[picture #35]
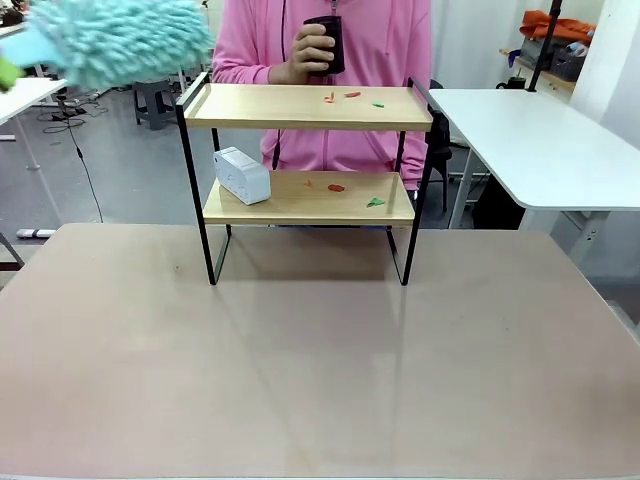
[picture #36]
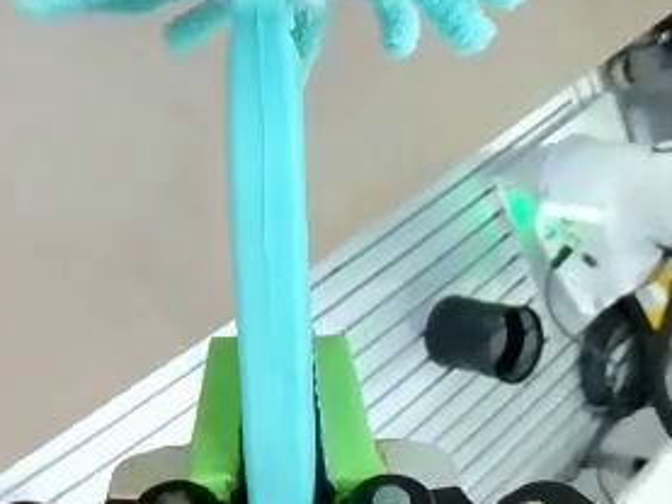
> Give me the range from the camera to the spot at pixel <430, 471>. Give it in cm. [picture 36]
12.1
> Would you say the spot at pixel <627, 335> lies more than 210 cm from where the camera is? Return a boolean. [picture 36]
False
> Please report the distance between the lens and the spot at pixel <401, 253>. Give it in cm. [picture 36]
93.6
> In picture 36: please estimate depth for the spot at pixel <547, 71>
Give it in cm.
82.9
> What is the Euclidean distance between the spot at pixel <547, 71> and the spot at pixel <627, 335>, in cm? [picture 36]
47.7
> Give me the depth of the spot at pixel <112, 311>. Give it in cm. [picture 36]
59.2
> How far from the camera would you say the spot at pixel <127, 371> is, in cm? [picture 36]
60.2
